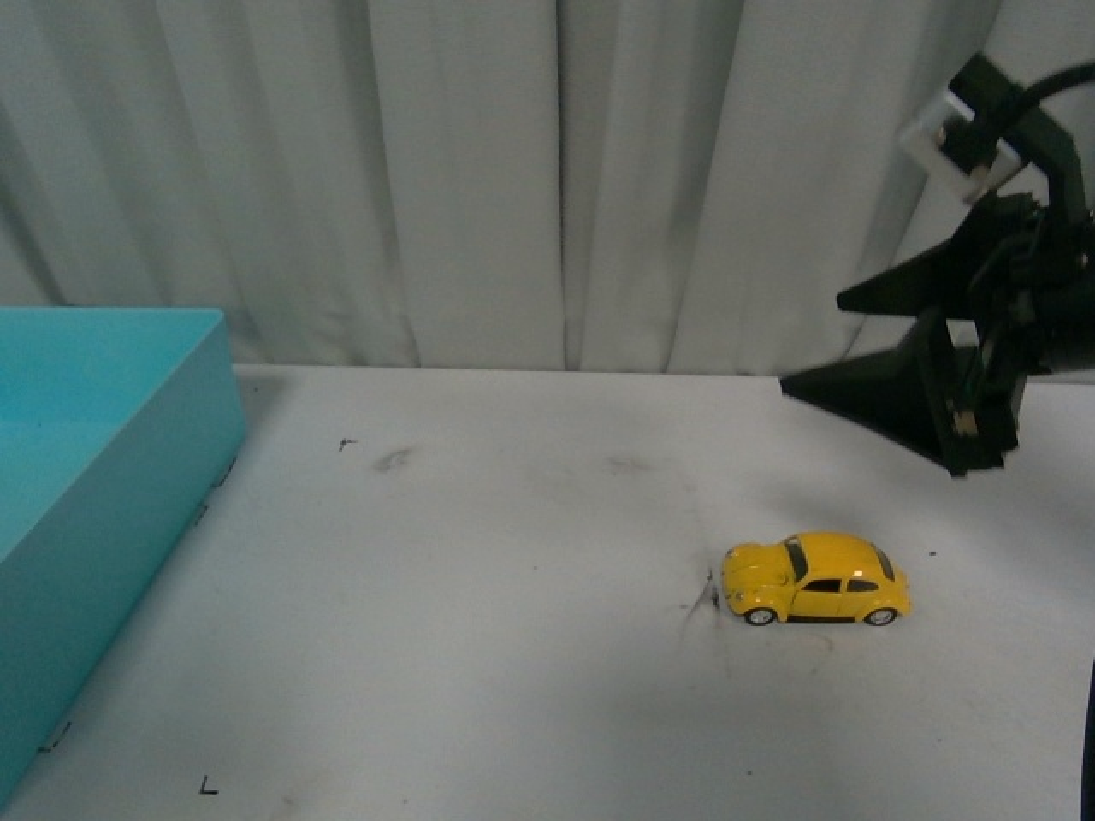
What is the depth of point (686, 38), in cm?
42.3
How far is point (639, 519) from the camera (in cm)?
49.0
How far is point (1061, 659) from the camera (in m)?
0.38
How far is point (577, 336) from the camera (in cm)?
56.9
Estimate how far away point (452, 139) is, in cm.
44.6
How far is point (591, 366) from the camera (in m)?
0.59
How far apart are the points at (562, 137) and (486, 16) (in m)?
0.09
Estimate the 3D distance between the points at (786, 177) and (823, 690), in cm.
32.1
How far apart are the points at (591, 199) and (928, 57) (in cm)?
23.2
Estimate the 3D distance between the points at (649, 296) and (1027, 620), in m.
0.33
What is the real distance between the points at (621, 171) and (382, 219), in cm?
18.2
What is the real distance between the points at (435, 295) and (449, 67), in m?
0.17
